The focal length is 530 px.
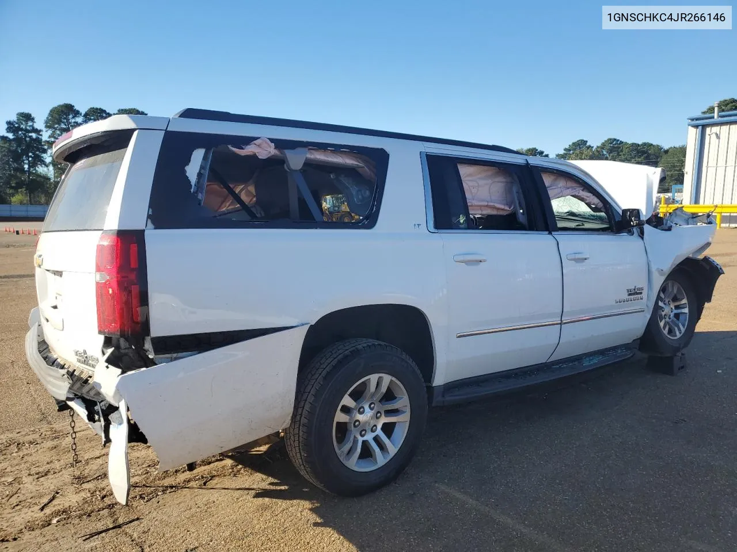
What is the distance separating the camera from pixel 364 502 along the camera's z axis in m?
2.99

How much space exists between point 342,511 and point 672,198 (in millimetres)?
35367

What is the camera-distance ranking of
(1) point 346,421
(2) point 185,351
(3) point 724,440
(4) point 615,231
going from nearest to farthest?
1. (2) point 185,351
2. (1) point 346,421
3. (3) point 724,440
4. (4) point 615,231

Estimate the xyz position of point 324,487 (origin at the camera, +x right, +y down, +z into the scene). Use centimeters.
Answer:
(-24, 115, 288)

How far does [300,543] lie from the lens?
8.55 feet

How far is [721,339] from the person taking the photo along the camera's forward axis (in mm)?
6605

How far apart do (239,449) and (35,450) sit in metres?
1.81

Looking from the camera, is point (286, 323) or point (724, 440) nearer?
point (286, 323)

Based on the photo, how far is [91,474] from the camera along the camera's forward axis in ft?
10.8

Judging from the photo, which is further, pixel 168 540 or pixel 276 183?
pixel 276 183

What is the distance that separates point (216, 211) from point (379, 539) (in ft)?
6.59

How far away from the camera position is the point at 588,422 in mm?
4102

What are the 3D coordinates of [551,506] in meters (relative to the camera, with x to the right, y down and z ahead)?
(1.00, 1.27, 2.91)

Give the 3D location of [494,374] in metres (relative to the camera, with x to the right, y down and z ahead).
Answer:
(0.89, 0.69, 3.75)

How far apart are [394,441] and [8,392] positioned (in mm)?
3684

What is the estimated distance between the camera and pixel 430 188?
3459 mm

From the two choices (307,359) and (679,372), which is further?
(679,372)

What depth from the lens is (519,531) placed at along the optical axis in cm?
270

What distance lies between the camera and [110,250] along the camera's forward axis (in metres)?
2.32

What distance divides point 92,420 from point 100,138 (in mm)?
1436

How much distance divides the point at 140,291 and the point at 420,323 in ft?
5.53

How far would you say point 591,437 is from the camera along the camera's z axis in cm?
382

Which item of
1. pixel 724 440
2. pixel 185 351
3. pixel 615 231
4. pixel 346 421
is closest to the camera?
pixel 185 351
